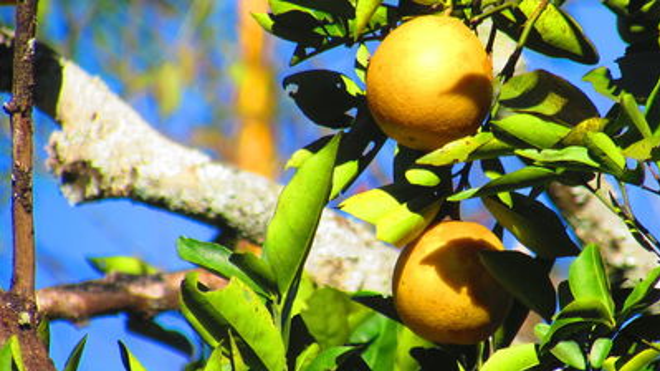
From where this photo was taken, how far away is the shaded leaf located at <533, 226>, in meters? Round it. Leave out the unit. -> 0.87
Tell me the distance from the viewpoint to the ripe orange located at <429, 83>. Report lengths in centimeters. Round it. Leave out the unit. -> 85
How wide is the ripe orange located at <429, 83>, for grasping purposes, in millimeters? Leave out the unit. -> 69
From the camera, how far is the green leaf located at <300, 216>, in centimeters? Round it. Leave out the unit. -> 82
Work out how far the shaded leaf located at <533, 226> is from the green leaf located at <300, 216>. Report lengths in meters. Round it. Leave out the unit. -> 0.13
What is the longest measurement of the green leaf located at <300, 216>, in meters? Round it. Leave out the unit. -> 0.09
